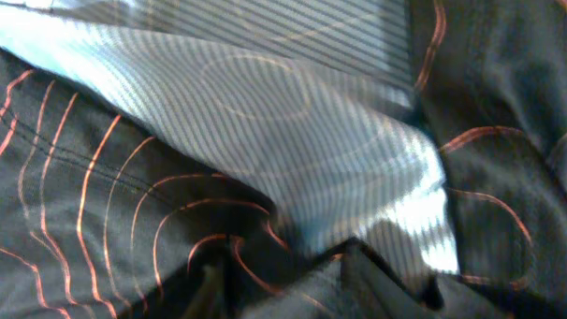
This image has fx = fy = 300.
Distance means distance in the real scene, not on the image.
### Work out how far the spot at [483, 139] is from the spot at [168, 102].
8.9 cm

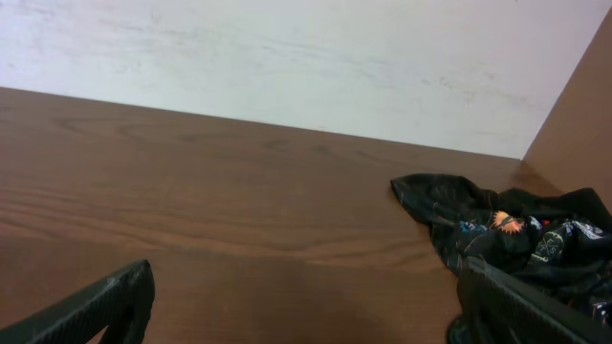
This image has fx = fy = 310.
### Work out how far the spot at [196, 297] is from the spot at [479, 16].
60.6 cm

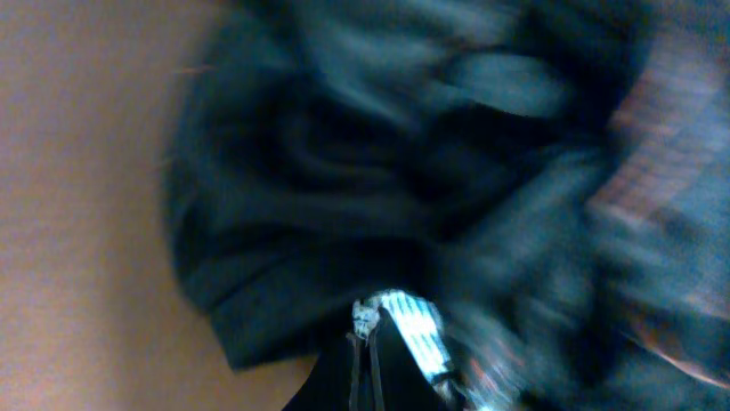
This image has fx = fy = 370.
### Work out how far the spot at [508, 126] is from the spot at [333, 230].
5.5 cm

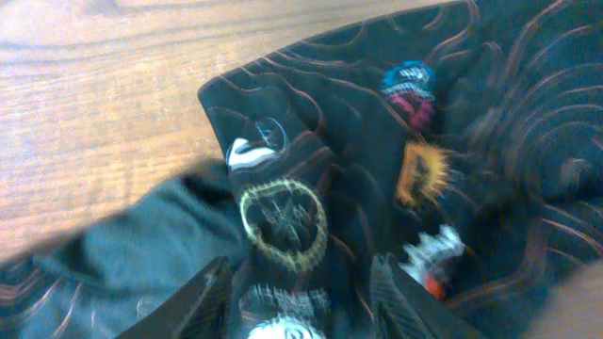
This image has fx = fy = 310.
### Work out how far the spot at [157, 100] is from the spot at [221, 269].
16.5 cm

